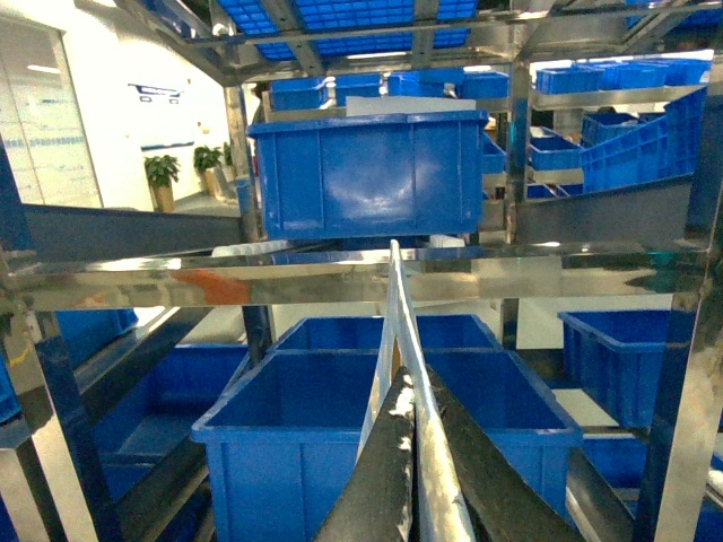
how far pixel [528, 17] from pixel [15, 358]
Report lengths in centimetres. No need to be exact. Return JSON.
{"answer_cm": 88}
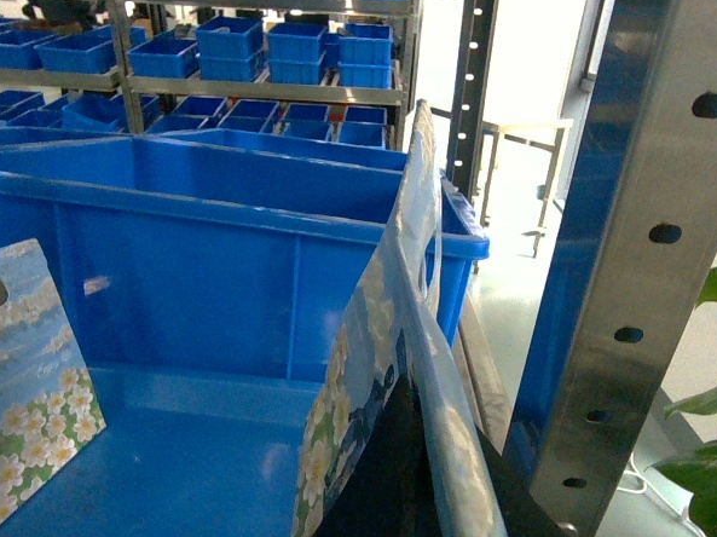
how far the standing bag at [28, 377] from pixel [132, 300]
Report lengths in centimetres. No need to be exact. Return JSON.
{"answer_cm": 10}
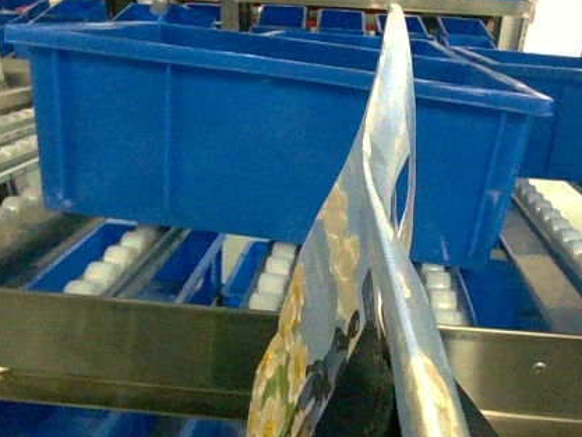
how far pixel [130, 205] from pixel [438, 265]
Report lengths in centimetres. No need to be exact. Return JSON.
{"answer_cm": 31}
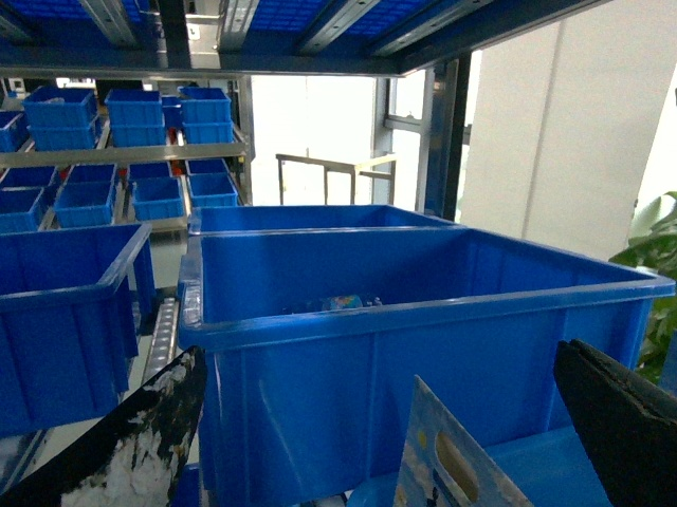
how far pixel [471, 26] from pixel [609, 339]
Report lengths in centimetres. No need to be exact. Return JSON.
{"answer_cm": 51}
